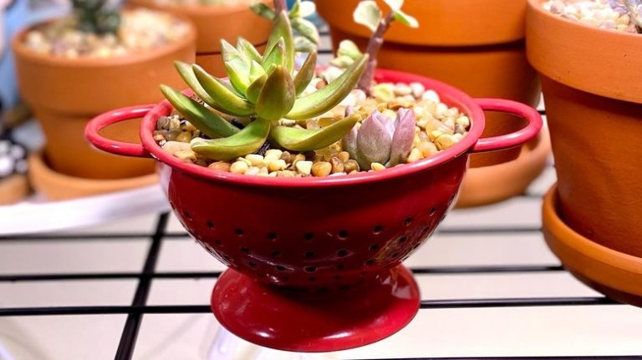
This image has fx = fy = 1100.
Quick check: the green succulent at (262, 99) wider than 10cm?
no
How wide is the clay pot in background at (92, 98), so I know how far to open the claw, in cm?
That'd be about 10.7cm.
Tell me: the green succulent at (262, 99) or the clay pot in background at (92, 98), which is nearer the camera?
Looks like the green succulent.
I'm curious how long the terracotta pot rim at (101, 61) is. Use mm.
Best guess, 107mm.
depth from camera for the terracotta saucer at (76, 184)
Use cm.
Estimated at 70.1cm.
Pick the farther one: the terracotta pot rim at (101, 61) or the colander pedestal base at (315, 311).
The farther one is the terracotta pot rim.
